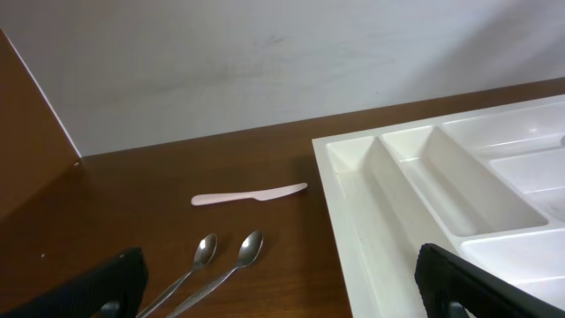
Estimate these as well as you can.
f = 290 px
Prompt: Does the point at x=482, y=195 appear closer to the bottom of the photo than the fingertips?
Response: No.

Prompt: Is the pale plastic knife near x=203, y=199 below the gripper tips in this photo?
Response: No.

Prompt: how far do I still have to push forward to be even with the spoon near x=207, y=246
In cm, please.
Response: About 18.2cm, forward only.

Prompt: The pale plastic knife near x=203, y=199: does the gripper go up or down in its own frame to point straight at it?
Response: It's down.

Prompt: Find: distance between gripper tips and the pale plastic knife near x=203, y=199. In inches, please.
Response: About 14.2in from the pale plastic knife near x=203, y=199.

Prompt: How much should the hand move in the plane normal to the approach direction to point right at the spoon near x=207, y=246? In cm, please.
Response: The gripper should go 8.8cm left and 16.4cm down.

